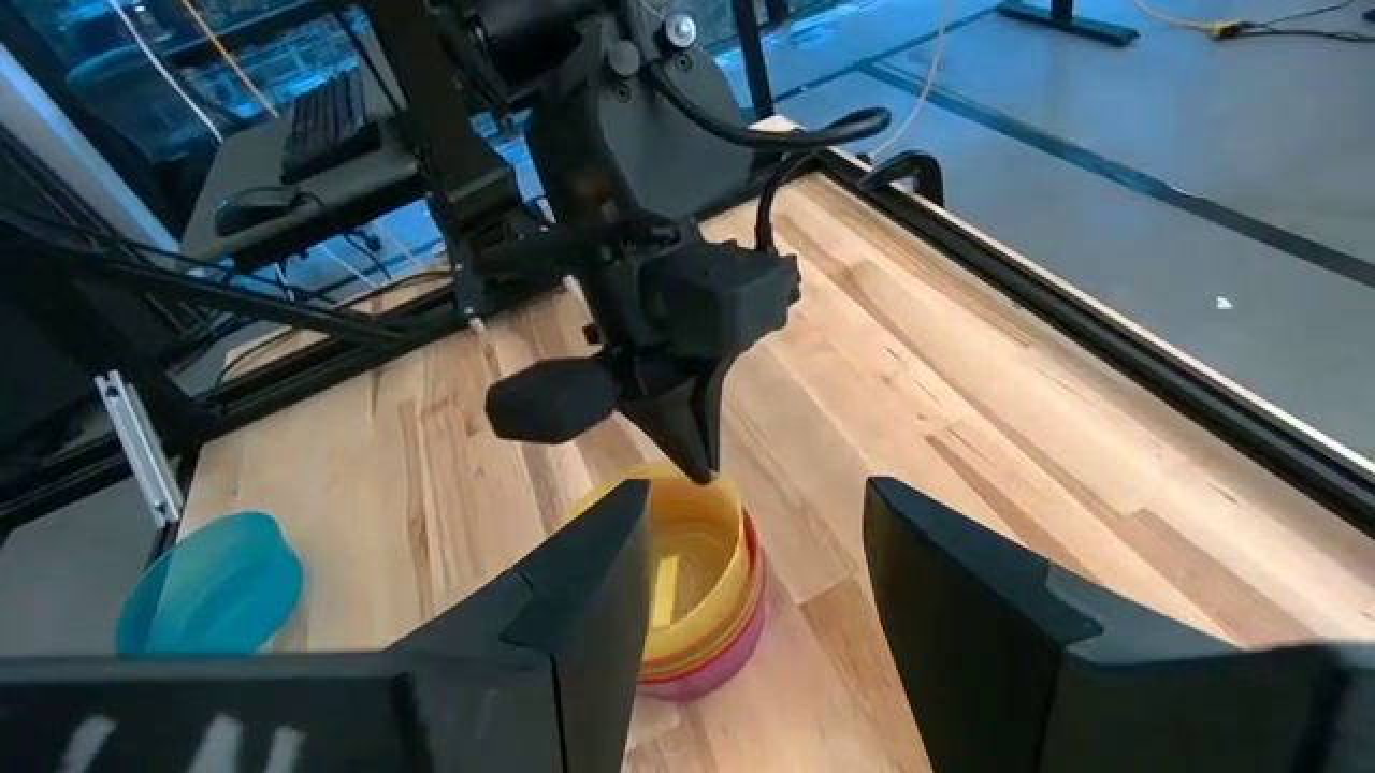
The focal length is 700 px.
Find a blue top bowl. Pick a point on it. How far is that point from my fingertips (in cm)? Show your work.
Where the fingertips would meet: at (767, 506), depth ≈ 10.9 cm
Blue top bowl: at (218, 593), depth ≈ 53.2 cm
Ahead = object depth - fingertip depth = 53.2 - 10.9 = 42.3 cm
Right of the fingertips ≈ -38.1 cm
Down from the fingertips ≈ 14.0 cm
Total distance = sqrt(ahead^2 + right^2 + down^2) = sqrt(42.3^2 + (-38.1)^2 + 14.0^2) = 58.6 cm
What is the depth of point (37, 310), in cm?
59.4
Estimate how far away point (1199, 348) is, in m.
1.77
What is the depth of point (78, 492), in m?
0.72
